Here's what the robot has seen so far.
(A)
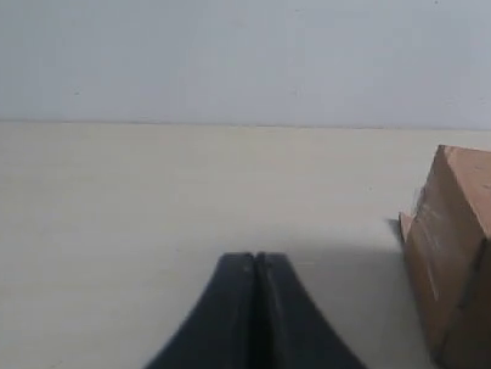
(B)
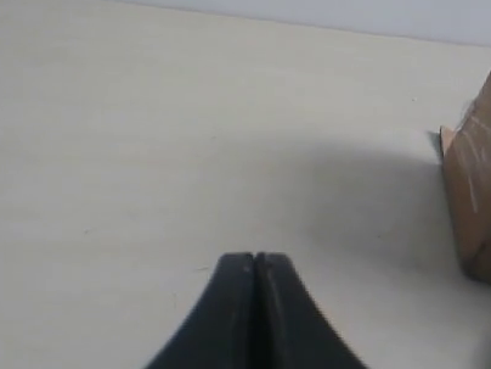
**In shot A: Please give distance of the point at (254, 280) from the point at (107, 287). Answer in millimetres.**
They're about 358 mm apart.

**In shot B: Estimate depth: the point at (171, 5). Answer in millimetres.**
That's 652 mm.

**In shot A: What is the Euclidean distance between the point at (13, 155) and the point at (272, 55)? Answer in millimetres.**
Approximately 297 mm.

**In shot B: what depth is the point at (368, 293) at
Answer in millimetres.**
Close to 371 mm.

